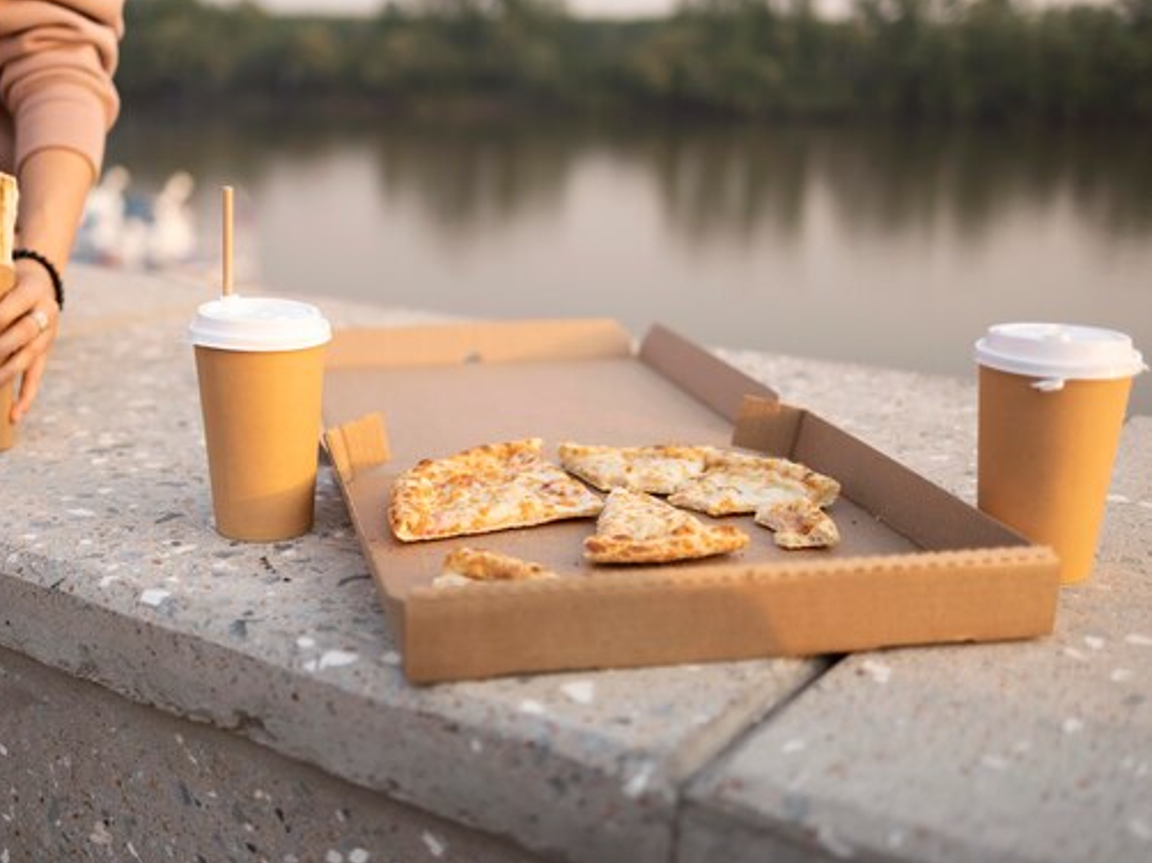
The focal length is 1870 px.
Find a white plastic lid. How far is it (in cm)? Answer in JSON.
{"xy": [1059, 352], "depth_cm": 102.6}
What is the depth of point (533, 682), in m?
0.95
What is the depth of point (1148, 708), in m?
0.95
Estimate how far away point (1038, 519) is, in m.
1.06
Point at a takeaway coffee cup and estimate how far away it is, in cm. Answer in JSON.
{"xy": [1052, 430], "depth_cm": 104.1}
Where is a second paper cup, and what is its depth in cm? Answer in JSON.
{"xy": [260, 411], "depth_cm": 109.7}
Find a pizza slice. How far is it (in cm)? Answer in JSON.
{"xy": [485, 494], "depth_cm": 113.8}
